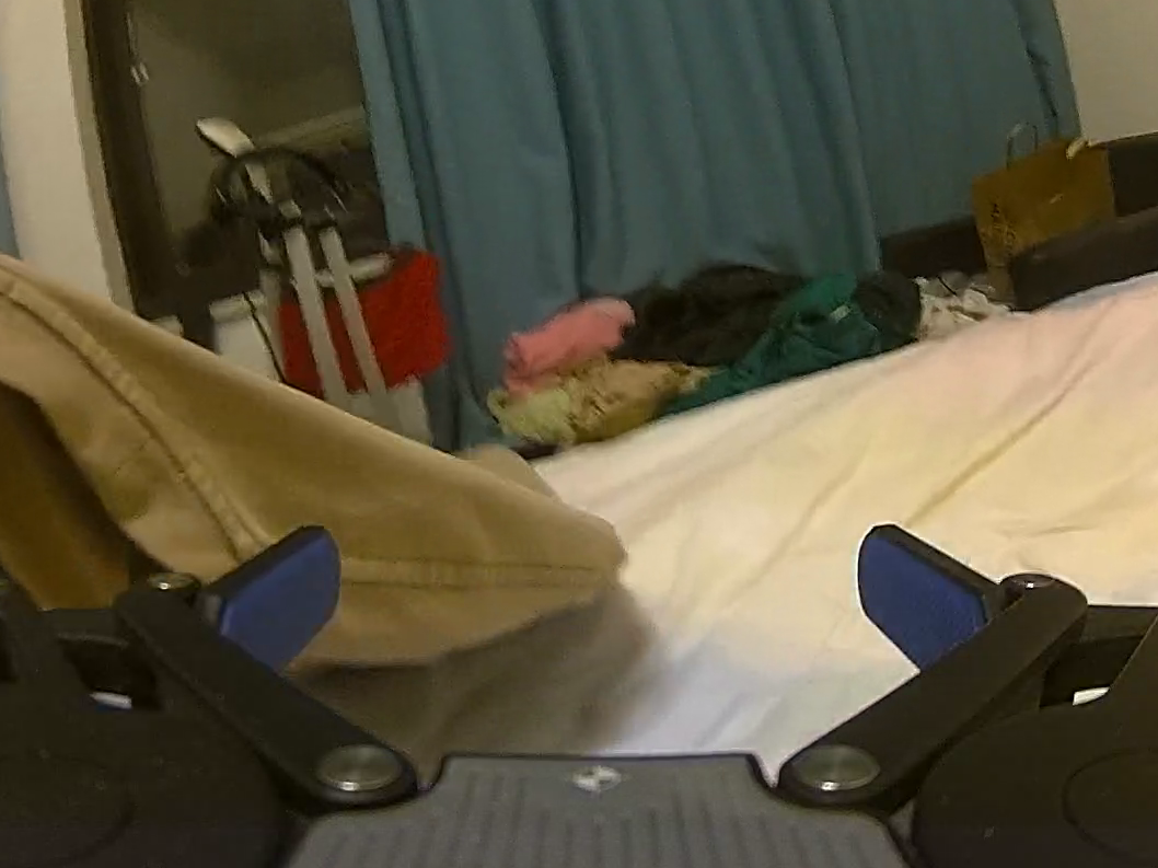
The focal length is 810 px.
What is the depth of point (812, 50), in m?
1.649
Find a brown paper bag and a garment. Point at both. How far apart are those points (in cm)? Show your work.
Brown paper bag: pixel (1052, 193), depth ≈ 143.1 cm
Garment: pixel (583, 331), depth ≈ 149.9 cm
Gap in the image plane ≈ 98.2 cm
Depth gap = 149.9 - 143.1 = 6.8 cm
Distance = √(gap in the image plane² + depth gap²) = √(98.2² + 6.8²) = 98.4 cm
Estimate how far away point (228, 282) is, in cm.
174.2
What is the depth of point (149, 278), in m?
1.779
